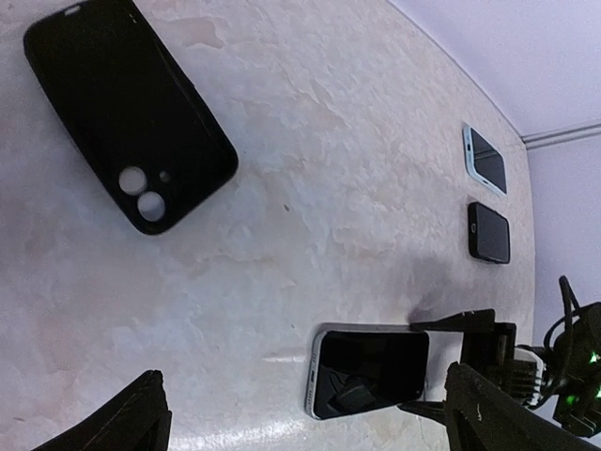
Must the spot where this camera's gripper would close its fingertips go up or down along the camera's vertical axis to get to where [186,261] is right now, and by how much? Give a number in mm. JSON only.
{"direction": "up", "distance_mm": 30}

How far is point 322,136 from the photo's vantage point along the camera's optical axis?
0.257m

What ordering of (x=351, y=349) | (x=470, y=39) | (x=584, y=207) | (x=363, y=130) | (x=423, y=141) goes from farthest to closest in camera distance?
1. (x=584, y=207)
2. (x=470, y=39)
3. (x=423, y=141)
4. (x=363, y=130)
5. (x=351, y=349)

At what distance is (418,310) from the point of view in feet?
1.028

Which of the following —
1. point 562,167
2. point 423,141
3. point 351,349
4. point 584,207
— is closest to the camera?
point 351,349

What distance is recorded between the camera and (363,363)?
0.827 ft

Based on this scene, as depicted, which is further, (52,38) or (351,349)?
(351,349)

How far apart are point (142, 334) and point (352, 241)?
171 millimetres

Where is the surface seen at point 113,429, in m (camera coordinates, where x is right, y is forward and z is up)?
(-0.047, 0.062, -0.051)

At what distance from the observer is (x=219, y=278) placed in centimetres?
19.4

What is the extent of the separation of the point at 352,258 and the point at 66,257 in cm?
20.3

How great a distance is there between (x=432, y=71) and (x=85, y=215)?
1.429ft

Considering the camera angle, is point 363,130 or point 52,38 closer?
point 52,38

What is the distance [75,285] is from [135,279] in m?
0.034

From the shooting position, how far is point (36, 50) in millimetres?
125

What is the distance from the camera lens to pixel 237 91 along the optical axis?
21.4cm

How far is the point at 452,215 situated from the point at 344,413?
0.261 metres

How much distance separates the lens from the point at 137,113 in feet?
0.545

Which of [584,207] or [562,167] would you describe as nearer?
[584,207]

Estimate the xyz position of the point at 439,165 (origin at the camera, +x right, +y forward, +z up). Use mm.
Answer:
(165, 369, 72)

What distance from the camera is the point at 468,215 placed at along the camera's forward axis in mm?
403

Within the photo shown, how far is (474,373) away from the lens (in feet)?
0.266

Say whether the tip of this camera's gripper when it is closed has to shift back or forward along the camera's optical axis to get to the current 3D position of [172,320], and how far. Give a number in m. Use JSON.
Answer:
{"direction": "forward", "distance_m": 0.079}

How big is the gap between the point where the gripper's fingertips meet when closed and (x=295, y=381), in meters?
0.137

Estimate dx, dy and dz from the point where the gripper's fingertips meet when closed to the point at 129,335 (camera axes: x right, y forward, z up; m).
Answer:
(-0.095, 0.063, -0.009)

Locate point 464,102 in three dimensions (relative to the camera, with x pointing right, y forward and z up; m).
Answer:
(0.254, 0.451, 0.192)

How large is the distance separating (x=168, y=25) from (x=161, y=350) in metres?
0.208
